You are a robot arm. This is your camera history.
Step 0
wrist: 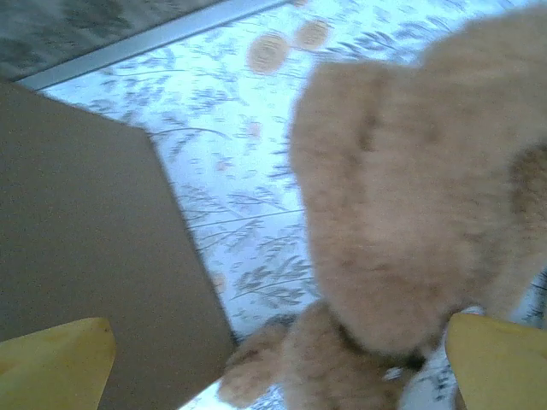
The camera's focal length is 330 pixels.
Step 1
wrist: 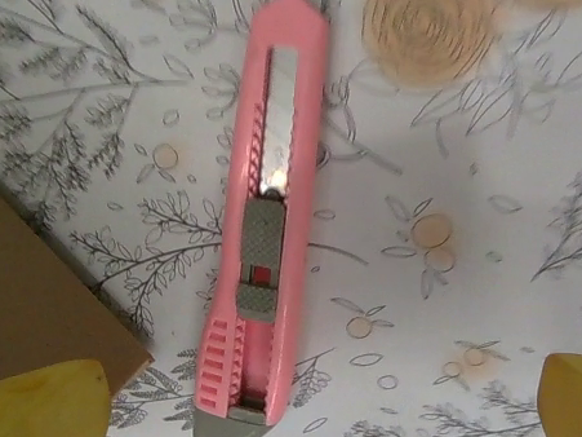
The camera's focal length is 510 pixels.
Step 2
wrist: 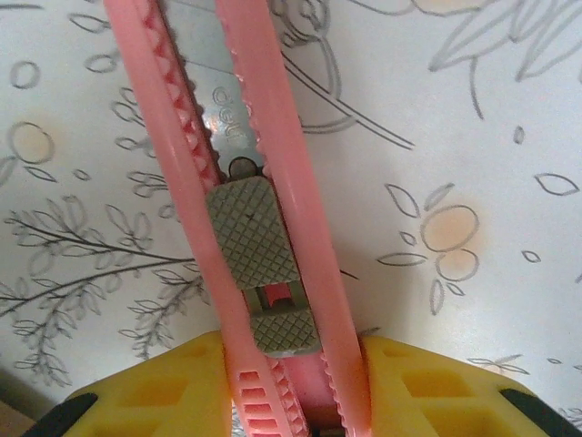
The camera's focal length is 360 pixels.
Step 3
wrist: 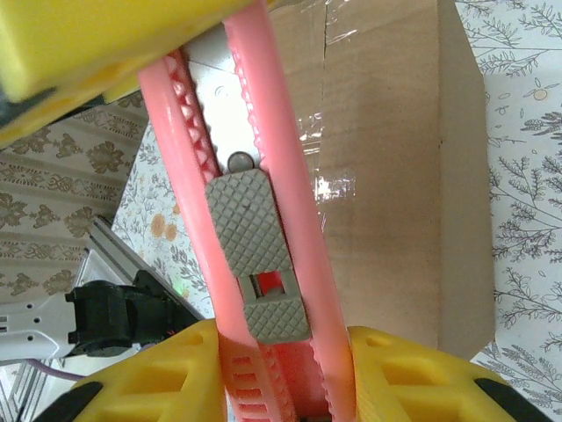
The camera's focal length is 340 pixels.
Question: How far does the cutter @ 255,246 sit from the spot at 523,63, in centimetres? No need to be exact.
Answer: 34 cm

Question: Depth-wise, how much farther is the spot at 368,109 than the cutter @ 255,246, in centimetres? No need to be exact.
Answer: 12 cm

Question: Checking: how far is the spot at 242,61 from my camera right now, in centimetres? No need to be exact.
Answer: 6 cm

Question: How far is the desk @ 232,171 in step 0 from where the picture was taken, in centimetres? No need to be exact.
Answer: 29 cm

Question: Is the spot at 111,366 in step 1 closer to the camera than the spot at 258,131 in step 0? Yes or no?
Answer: yes

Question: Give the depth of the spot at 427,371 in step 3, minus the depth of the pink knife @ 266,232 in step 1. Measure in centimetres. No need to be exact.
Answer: -9 cm

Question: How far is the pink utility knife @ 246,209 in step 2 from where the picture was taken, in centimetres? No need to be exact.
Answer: 7 cm

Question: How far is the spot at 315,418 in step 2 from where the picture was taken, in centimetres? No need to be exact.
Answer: 10 cm

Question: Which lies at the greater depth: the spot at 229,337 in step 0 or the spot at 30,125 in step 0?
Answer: the spot at 229,337 in step 0

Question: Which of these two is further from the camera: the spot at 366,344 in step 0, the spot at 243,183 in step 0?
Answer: the spot at 243,183 in step 0

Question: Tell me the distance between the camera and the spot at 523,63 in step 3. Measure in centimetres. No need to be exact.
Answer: 29 cm

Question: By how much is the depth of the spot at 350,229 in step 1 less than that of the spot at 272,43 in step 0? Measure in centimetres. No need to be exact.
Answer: 12 cm

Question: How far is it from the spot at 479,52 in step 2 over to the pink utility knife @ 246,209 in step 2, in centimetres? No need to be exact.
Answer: 5 cm

